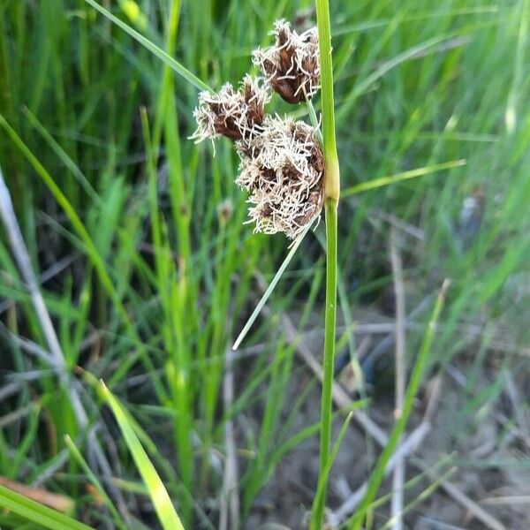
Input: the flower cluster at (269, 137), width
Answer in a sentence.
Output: The span of the flower cluster at (269, 137) from edge to edge is 24 millimeters.
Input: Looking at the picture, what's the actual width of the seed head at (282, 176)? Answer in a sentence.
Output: The true width of the seed head at (282, 176) is 16 millimeters.
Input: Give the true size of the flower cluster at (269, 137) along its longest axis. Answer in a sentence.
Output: The physical length of the flower cluster at (269, 137) comes to roughly 41 millimeters.
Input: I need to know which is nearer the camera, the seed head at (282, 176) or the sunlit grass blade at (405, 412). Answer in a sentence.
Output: From the camera's viewpoint, the closer of the seed head at (282, 176) and the sunlit grass blade at (405, 412) is the seed head.
